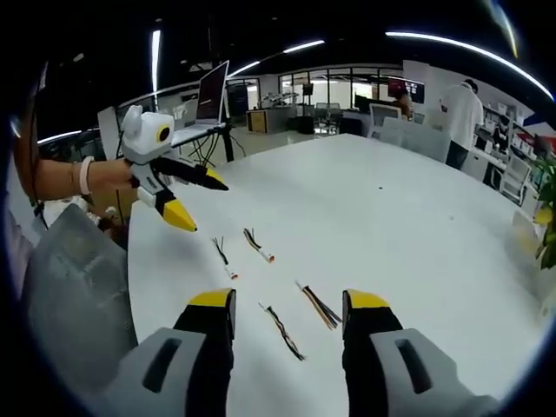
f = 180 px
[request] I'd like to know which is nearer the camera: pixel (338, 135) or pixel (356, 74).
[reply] Pixel (338, 135)
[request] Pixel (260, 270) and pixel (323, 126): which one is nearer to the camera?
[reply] Pixel (260, 270)
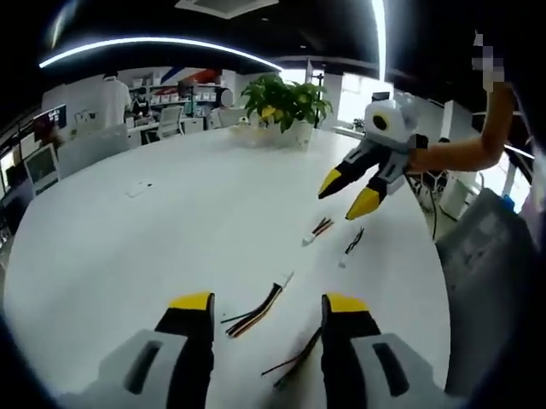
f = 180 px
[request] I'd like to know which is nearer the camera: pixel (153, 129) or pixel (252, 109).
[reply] Pixel (252, 109)
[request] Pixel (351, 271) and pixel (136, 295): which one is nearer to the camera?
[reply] Pixel (136, 295)
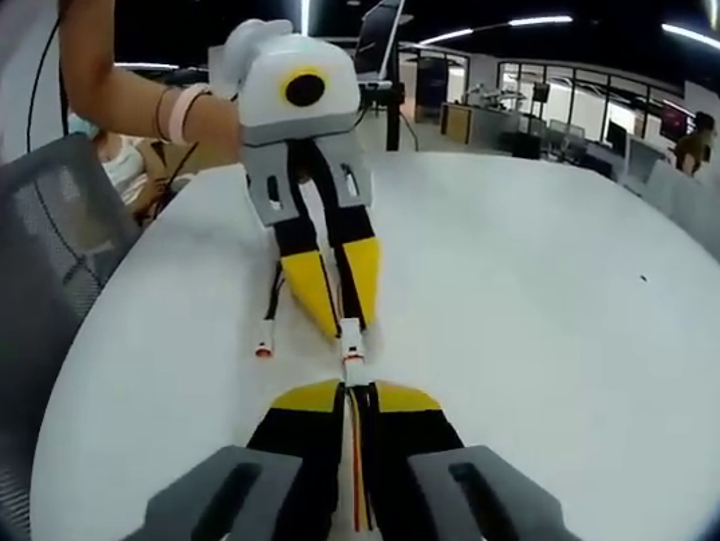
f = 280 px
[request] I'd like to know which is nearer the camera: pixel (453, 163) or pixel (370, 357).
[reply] Pixel (370, 357)
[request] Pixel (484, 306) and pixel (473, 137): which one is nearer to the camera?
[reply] Pixel (484, 306)
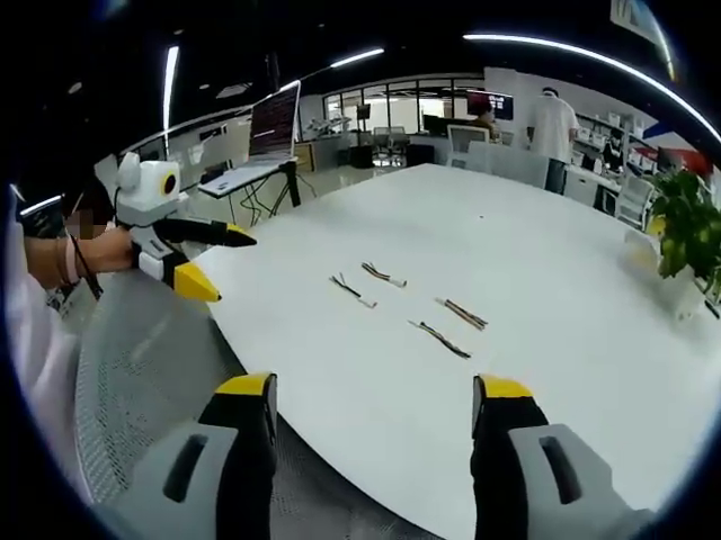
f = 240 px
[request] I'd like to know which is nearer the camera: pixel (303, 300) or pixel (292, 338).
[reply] Pixel (292, 338)
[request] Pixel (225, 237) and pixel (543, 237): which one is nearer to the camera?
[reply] Pixel (225, 237)
